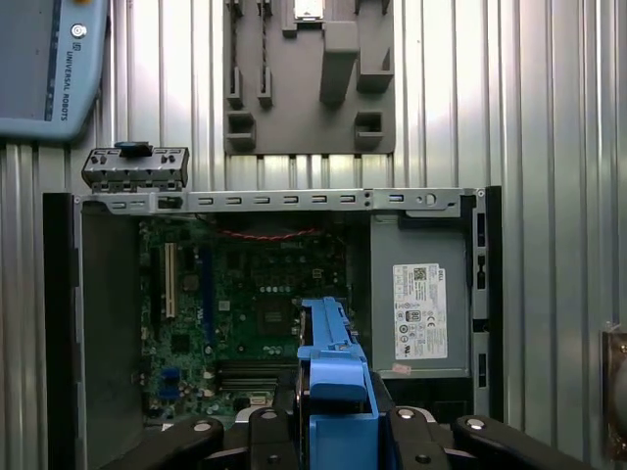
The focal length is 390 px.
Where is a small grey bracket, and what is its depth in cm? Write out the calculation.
Position in the image: (129, 166)
Opposite edges: (83, 167), (186, 167)
Size in the image = 186 - 83 = 103 px
Actual size ≈ 9.1 cm
Depth = focal length * actual size / size in the image = 390 * 9.1 / 103 = 34.5 cm
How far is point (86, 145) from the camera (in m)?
0.474
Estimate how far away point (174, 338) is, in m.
0.455
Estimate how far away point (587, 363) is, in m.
0.477
